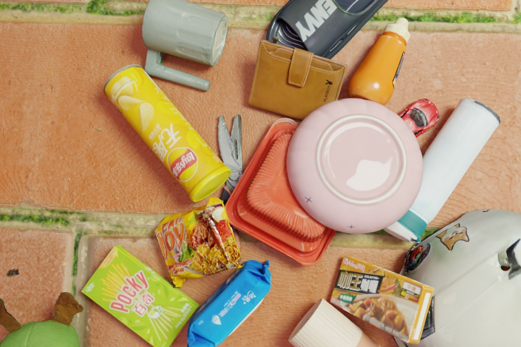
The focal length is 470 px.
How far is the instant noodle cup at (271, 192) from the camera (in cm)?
68.0
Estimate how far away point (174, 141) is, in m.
0.653
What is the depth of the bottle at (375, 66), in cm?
70.5
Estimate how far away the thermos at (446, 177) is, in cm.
69.1
